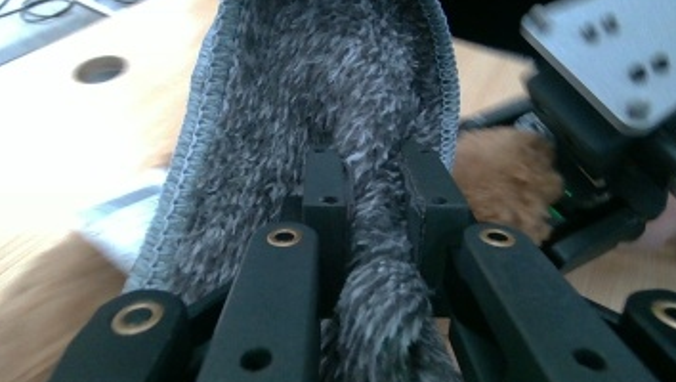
depth reading for the surface at [249, 115]: 133 millimeters
closest between the surface at [58, 84] and the surface at [401, 224]: The surface at [401, 224]
depth at the surface at [428, 37]: 152 millimeters
range to the surface at [20, 46]: 1633 millimeters
the surface at [180, 319] camera distance: 61 millimeters
the surface at [442, 205] camera depth: 82 millimeters
